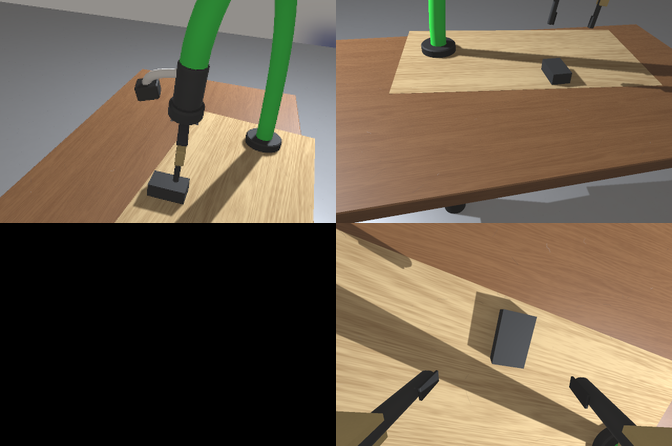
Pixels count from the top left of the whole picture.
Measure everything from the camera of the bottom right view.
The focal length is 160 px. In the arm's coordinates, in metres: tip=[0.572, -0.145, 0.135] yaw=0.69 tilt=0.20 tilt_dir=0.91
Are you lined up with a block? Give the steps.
Block: pixel (512, 338)
Going straight down, the gripper lands at: (490, 346)
Offset right in the image ≈ 0.028 m
Offset up in the image ≈ 0.016 m
Image right, in the arm's axes = (cos(yaw), sin(yaw)) = (cos(0.69), sin(0.69)) = (0.771, 0.637)
Image up, in the arm's axes = (-sin(yaw), cos(yaw)) = (-0.637, 0.771)
Move = offset right · image right + offset up · image up = 0.028 · (0.771, 0.637) + 0.016 · (-0.637, 0.771) = (0.011, 0.030) m
Target = tip + move = (0.572, -0.145) + (0.011, 0.030) = (0.583, -0.115) m
Length of the move = √(0.011² + 0.030²) = 0.032 m
Lined up (within 0.02 m)? 0.032 ≥ 0.02, so no
